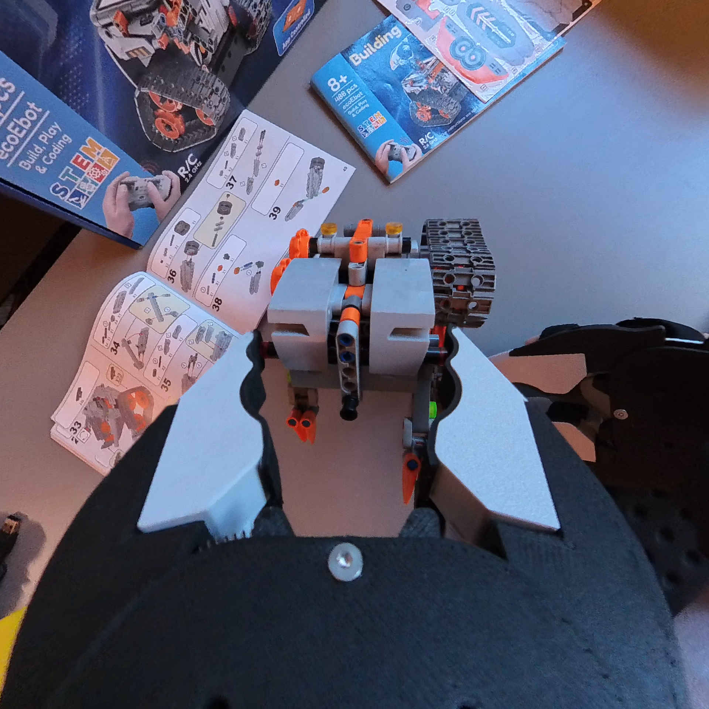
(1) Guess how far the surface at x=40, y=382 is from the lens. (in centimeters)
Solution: That's 29.5 centimeters.
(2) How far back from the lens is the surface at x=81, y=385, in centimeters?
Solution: About 28.7 centimeters from the camera.
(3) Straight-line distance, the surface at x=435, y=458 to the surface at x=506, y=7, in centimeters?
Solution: It comes to 39.6 centimeters.
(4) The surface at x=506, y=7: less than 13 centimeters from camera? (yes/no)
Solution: No.
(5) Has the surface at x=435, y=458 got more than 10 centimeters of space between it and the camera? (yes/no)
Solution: No.
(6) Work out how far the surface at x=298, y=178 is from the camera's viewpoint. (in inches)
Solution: It's roughly 10.8 inches from the lens.
